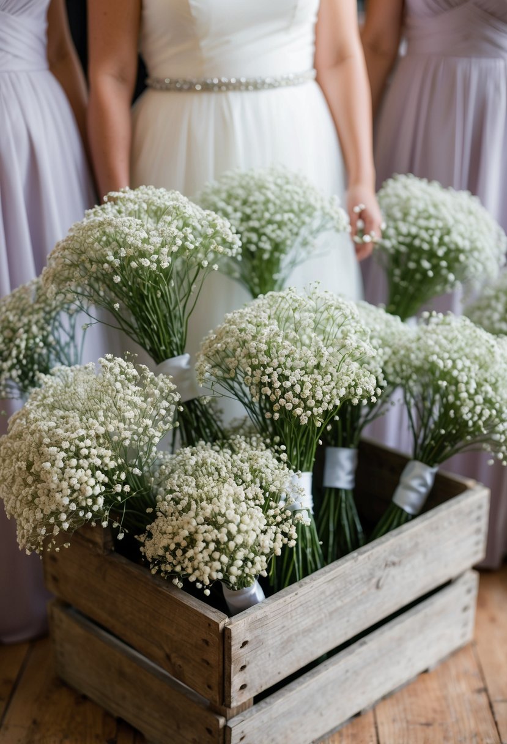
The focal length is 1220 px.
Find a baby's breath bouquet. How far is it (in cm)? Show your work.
Location: (292, 382)
Edge pixels: (285, 290), (307, 574)
Span in pixels = √((307 − 285)² + (574 − 290)²) = 285 px
Real span ≈ 34.2 cm
Distance from the camera = focal length × real span / span in pixels = 1220 × 34.2 / 285 = 146.4 cm
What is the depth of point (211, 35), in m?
1.70
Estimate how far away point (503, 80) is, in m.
1.93
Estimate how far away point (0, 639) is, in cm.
186.4
